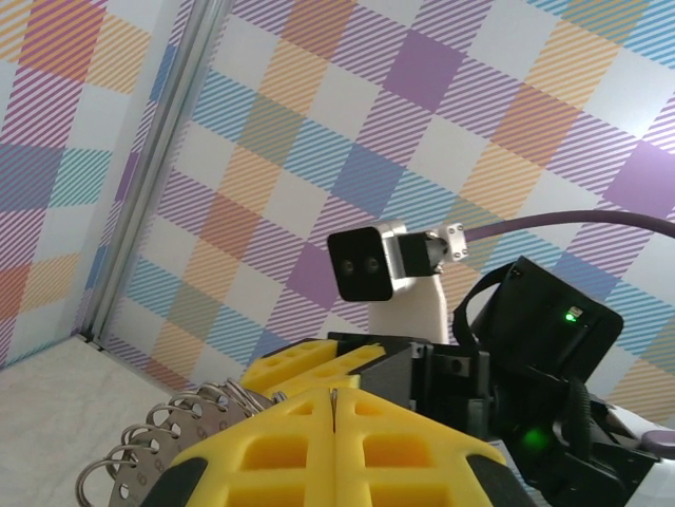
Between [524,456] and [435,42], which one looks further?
[435,42]

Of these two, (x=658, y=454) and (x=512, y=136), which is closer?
(x=658, y=454)

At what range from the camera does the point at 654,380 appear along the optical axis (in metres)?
0.61

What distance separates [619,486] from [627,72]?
536 mm

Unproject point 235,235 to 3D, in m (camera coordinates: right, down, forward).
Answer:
(-0.164, -0.034, 0.710)

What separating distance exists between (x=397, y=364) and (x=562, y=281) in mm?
122

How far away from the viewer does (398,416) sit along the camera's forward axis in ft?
0.25

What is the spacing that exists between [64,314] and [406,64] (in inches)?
27.19

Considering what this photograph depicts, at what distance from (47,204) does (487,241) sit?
62.5 cm

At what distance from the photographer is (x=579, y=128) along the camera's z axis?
0.57 metres

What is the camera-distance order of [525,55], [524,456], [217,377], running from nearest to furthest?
[524,456], [525,55], [217,377]

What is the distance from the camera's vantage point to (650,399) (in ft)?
2.04

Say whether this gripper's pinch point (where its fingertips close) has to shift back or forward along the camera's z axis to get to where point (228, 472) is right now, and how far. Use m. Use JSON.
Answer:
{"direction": "back", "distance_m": 0.032}

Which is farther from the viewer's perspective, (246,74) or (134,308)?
(134,308)

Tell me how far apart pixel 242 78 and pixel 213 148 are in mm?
121

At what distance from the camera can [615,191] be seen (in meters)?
0.58

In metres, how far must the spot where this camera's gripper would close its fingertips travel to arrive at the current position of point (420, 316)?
0.15

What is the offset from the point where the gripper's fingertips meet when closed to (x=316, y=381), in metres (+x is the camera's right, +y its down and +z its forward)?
(-0.006, 0.013, 0.065)

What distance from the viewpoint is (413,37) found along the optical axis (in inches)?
23.24

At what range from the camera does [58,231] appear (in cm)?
59.7

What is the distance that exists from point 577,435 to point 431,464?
231mm

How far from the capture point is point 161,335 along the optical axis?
2.557 ft

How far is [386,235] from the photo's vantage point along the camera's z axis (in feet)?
0.71

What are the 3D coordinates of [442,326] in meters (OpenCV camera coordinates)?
(0.061, 0.039, 0.226)

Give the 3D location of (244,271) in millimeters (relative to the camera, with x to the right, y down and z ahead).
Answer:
(-151, 30, 720)

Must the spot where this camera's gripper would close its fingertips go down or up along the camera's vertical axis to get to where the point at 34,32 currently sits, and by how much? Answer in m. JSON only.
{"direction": "up", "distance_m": 0.266}

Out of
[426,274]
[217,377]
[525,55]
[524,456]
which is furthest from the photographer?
[217,377]
